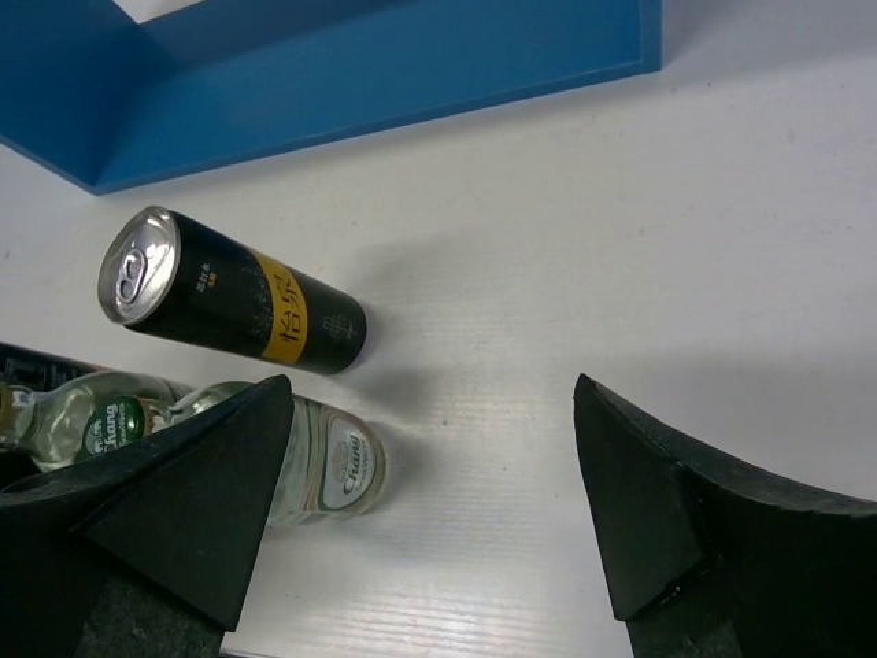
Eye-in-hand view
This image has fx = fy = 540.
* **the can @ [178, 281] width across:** 52mm
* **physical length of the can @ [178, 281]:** 146mm
